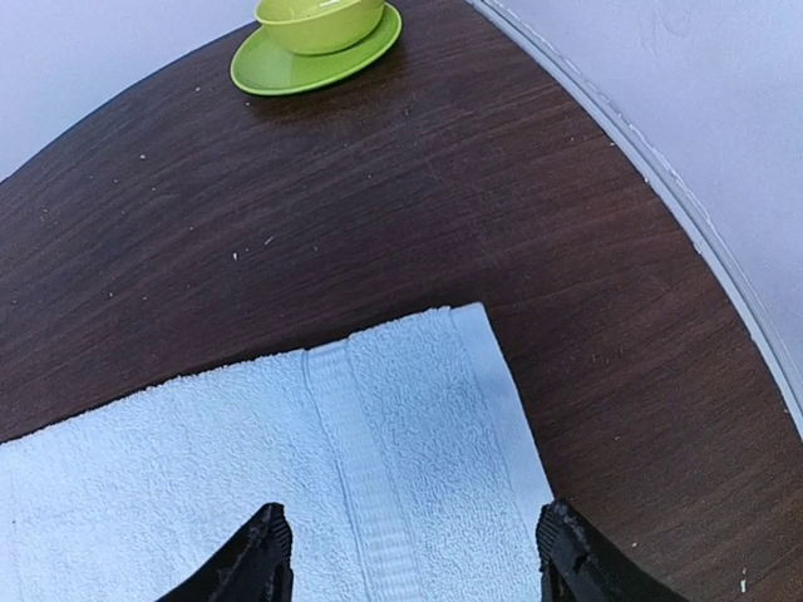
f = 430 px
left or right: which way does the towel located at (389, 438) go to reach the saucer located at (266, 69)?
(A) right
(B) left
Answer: (B)
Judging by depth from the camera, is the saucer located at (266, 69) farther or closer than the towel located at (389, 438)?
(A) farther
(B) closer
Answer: (A)
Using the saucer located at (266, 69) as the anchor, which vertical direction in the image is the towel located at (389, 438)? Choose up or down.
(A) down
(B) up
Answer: (A)
